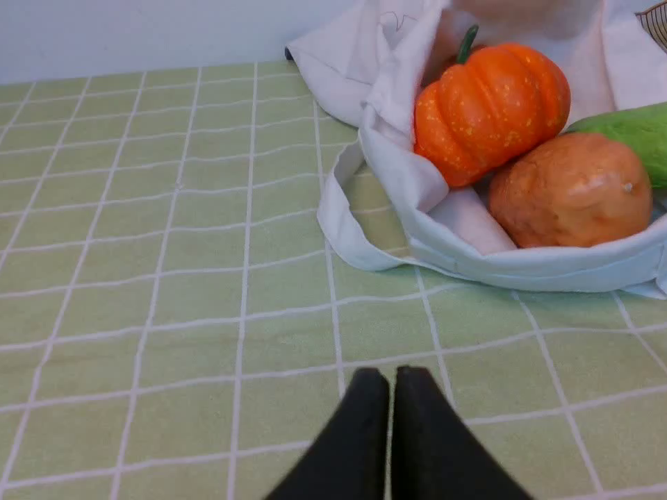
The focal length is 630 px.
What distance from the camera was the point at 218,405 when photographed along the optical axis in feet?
0.924

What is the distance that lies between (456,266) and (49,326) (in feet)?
0.683

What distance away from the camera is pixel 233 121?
1.580 feet

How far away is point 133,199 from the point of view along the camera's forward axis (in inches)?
16.30

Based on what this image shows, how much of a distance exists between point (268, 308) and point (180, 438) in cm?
7.9

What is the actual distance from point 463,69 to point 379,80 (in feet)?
0.145

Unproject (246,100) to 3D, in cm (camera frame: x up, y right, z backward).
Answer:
(11.9, -6.8, -50.5)

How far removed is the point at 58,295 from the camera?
0.349 metres

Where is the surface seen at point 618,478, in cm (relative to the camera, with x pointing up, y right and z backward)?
(-8.8, 11.0, -23.4)

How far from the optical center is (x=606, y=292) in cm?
30.7

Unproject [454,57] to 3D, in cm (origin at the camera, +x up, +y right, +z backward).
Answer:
(11.8, 7.4, -38.5)

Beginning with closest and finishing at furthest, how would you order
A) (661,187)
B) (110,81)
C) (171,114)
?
(661,187), (171,114), (110,81)

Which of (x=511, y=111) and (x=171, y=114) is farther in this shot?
(x=171, y=114)

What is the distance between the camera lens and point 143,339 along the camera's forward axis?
317 mm

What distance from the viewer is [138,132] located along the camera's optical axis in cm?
48.2

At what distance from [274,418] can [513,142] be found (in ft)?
0.554

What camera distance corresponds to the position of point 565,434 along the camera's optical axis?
0.823ft

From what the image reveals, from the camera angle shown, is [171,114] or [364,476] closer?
[364,476]

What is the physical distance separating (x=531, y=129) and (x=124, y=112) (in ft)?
1.115

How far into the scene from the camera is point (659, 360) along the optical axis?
10.71 inches

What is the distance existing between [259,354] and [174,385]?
0.132 feet

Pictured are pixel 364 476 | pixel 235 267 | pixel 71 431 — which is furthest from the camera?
pixel 235 267

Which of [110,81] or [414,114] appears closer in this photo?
[414,114]
